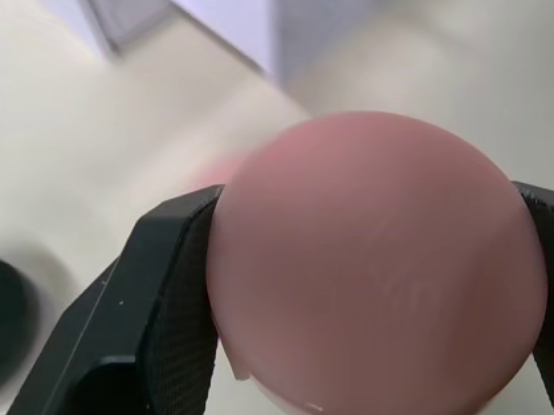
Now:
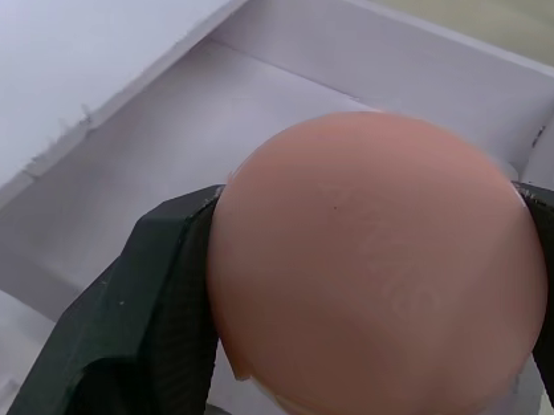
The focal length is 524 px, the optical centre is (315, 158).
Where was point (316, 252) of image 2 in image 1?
moved
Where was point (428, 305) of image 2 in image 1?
moved
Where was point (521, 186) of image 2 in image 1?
on the gripper
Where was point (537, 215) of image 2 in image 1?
on the gripper
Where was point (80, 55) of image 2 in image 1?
out of view
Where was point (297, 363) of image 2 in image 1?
moved
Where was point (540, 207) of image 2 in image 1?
on the gripper
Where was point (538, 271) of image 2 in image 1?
on the gripper
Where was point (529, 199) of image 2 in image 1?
on the gripper
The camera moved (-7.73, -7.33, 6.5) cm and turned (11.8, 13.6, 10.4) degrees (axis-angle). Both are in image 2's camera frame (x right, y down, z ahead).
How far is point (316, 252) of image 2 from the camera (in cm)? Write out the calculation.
Same point in image 1: it moved, so can't triangulate
Depth by eye ≈ 7.5 cm
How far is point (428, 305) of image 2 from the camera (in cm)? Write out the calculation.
Same point in image 1: it moved, so can't triangulate
Depth by eye ≈ 7.1 cm
